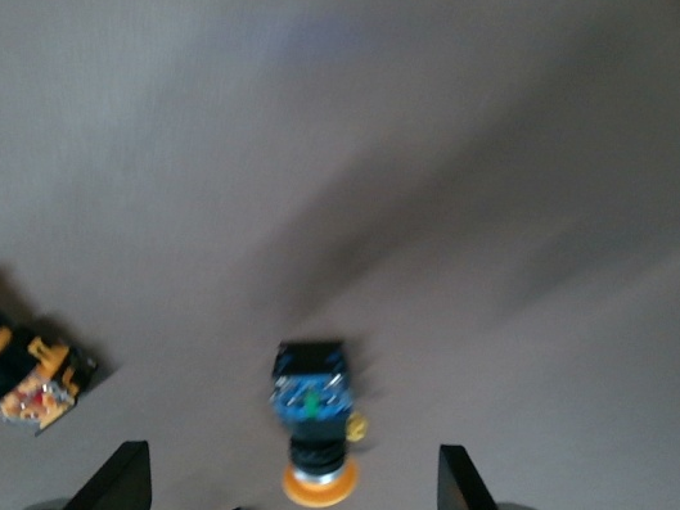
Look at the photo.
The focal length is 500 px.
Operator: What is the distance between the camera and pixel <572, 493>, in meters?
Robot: Estimated at 0.283 m.
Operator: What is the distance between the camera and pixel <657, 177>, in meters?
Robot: Estimated at 0.208 m.
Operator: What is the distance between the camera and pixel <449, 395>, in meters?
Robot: Estimated at 0.255 m.
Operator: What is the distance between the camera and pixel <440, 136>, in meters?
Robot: Estimated at 0.203 m.
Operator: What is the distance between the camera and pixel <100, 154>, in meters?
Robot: Estimated at 0.207 m.
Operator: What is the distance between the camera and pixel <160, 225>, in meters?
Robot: Estimated at 0.220 m.
